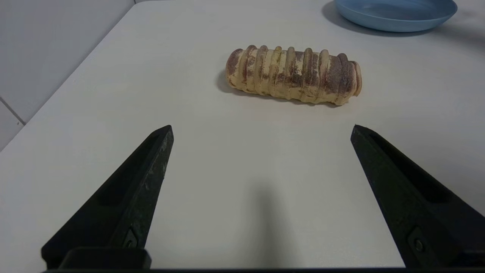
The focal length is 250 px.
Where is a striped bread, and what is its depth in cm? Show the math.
Pixel: (293, 75)
Endpoints: (225, 69), (362, 80)
Span in the image = sqrt((362 - 225)^2 + (80 - 69)^2) = 137 px
Real span: about 14.3 cm
Distance from the camera = focal length * real span / span in the image = 250 * 14.3 / 137 = 26.1 cm
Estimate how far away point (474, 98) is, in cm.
26.2
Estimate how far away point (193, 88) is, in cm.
29.6
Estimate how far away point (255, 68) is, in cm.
25.5
